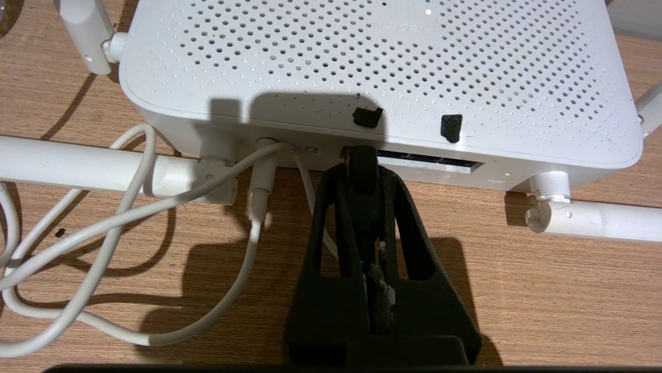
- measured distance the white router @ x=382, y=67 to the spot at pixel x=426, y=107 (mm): 22
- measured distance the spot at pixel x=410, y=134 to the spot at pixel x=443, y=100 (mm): 20
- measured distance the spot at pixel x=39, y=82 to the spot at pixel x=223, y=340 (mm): 136
